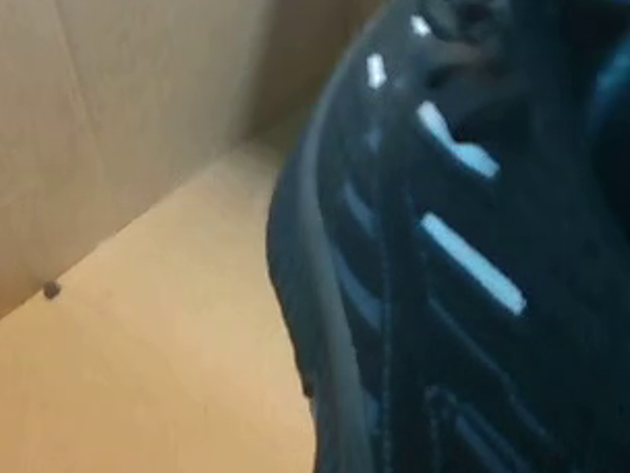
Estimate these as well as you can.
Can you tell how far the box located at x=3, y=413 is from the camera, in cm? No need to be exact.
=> 41 cm
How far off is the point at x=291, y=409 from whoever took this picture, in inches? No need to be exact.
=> 16 in
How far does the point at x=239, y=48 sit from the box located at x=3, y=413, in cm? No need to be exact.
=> 16 cm
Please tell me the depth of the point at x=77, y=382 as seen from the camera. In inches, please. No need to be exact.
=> 16 in
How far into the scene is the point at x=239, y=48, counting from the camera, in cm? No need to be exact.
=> 46 cm
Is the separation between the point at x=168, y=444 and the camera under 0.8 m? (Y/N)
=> Y
